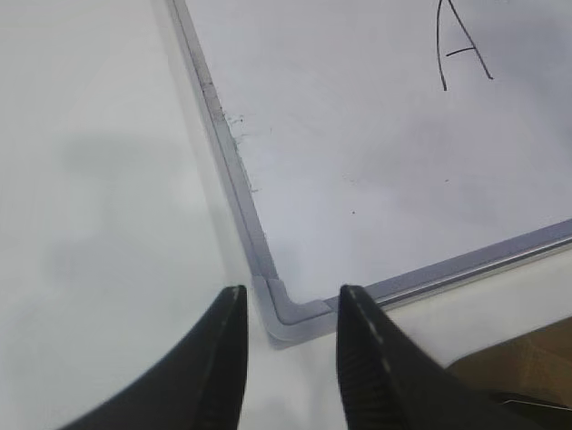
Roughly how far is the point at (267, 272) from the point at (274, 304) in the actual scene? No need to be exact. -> 23 mm
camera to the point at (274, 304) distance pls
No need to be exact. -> 295 mm
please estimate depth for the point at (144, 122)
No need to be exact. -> 371 mm
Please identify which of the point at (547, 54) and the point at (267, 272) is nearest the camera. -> The point at (267, 272)
